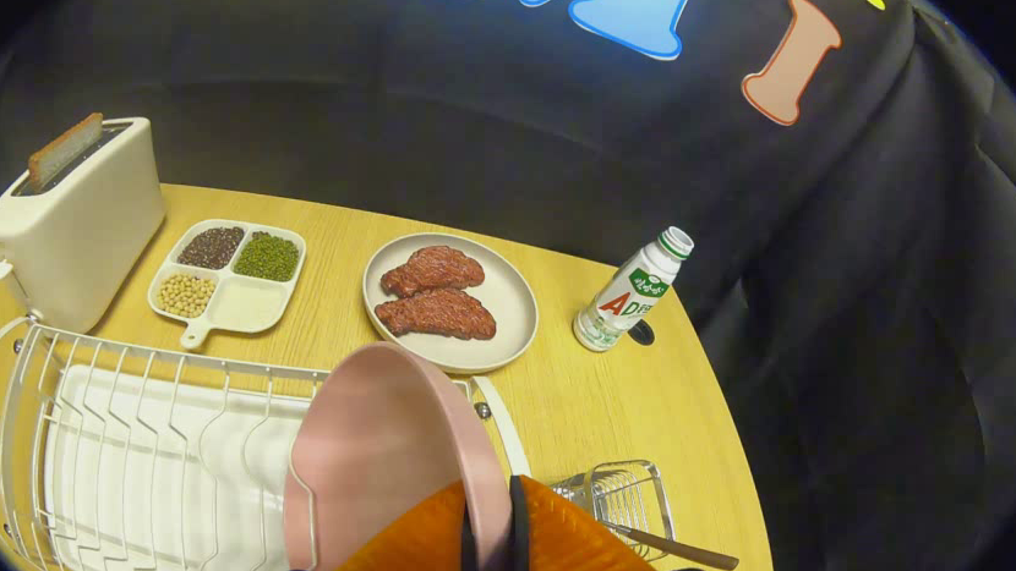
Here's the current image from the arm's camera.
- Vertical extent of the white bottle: 19 cm.
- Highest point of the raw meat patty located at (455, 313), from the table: 2 cm.
